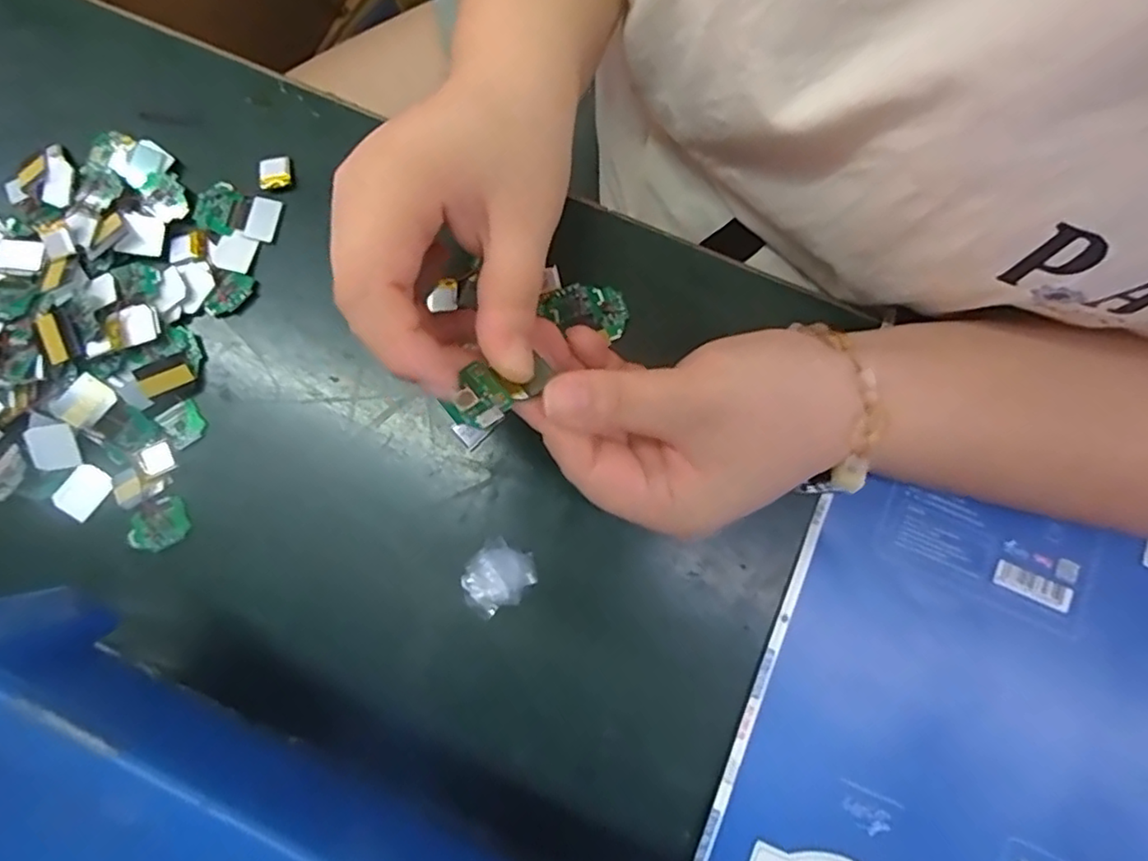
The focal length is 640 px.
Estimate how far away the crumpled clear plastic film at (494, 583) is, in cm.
27.9
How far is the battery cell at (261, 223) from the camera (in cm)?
30.8
